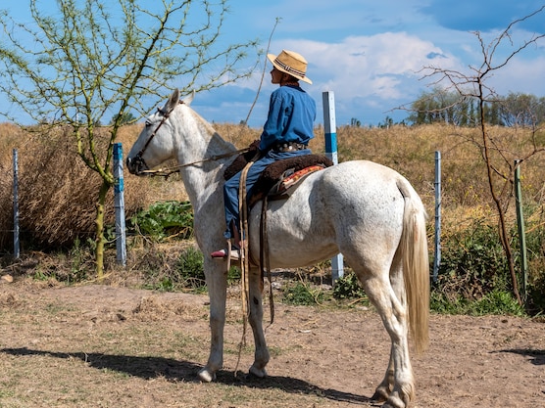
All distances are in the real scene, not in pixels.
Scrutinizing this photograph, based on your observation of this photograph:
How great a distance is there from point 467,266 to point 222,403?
4590 mm

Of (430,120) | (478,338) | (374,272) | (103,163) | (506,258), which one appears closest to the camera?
(374,272)

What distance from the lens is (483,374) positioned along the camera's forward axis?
20.8 feet

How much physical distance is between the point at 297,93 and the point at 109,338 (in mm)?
3421

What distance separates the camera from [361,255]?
17.5ft

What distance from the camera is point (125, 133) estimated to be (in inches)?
994

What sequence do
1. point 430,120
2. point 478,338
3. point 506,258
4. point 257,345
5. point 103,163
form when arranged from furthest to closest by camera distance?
point 430,120
point 103,163
point 506,258
point 478,338
point 257,345

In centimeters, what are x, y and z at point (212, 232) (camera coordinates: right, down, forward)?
(-51, 24, 627)

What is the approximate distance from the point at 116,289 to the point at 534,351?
18.4 feet

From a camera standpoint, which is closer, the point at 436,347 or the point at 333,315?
the point at 436,347

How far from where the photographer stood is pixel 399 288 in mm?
5689

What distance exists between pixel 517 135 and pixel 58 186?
615 inches

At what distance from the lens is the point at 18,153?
12.0 meters

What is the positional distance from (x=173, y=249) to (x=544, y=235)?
17.2 feet

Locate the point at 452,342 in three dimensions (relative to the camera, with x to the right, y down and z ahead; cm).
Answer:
(180, 140, 740)

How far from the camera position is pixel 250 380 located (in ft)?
20.8

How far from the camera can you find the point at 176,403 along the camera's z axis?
5546 millimetres

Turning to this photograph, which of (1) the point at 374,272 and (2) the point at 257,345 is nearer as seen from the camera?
(1) the point at 374,272

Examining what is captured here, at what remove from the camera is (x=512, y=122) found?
9410 millimetres

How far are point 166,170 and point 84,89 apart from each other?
3.83 m

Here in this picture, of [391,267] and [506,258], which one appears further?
[506,258]

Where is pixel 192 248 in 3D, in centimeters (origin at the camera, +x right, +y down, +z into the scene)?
(-118, 65, 1086)

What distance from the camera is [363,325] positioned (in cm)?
820
